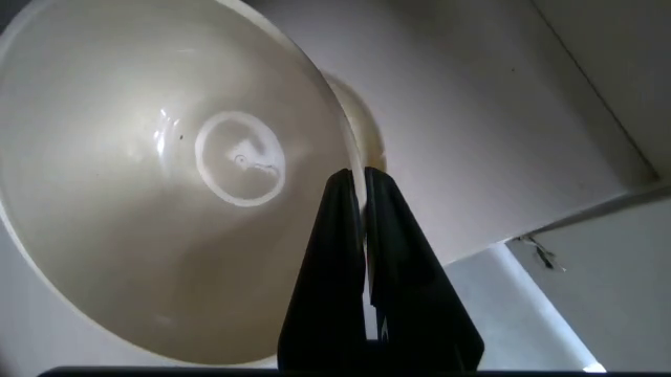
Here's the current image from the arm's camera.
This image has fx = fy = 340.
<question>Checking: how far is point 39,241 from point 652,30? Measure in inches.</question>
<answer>9.8 in</answer>
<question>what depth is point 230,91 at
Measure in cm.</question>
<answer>16.2 cm</answer>
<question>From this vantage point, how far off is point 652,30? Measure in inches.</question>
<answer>5.0 in</answer>
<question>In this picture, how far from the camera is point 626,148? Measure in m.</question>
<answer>0.172 m</answer>
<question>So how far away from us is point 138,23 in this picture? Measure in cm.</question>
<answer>13.1 cm</answer>
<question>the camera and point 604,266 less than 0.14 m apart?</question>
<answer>Nope</answer>
